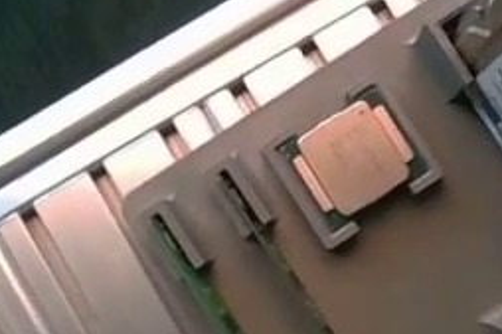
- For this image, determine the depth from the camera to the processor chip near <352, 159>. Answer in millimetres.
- roughly 357 mm
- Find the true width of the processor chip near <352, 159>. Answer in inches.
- roughly 2.0 in
